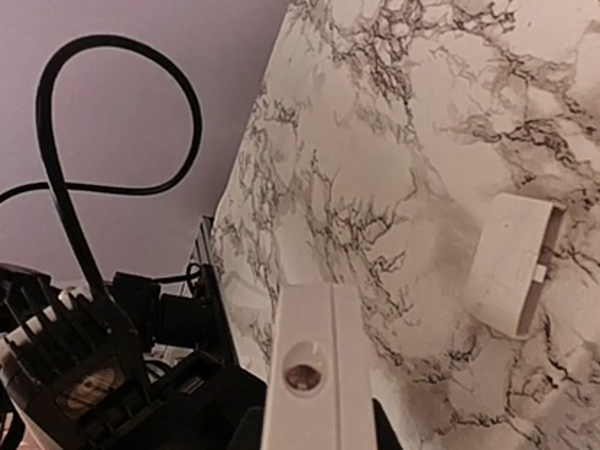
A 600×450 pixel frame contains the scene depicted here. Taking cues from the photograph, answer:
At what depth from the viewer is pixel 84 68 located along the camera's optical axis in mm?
606

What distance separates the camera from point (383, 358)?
271 mm

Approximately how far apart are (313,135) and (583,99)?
0.274 m

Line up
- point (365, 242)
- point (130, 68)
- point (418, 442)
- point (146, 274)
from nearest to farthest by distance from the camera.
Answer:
1. point (418, 442)
2. point (365, 242)
3. point (130, 68)
4. point (146, 274)

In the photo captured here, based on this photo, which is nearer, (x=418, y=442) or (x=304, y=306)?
(x=304, y=306)

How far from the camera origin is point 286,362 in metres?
0.075

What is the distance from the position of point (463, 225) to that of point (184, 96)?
519 millimetres

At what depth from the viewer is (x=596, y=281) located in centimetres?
15.7

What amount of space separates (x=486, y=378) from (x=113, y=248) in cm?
65.5

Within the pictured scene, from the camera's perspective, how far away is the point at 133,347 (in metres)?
0.125

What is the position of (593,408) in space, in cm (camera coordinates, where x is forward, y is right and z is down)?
(14.6, 10.2, 6.7)

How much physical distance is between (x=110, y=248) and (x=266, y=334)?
405mm

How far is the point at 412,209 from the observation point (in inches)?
10.73

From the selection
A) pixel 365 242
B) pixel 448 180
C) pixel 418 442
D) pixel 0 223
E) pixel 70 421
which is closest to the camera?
pixel 70 421

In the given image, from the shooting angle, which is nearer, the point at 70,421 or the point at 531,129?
the point at 70,421

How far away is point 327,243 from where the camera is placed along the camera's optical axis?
1.193 ft

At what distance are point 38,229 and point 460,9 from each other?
0.668 meters

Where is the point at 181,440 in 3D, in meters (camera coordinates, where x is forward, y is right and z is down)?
(0.159, -0.041, 0.075)

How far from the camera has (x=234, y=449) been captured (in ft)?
0.270

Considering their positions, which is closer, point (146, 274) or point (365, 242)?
point (365, 242)

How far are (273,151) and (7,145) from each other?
40.5cm

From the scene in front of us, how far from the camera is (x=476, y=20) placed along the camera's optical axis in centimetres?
24.5

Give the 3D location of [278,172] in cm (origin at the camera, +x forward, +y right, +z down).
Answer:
(49.2, -2.2, -5.2)
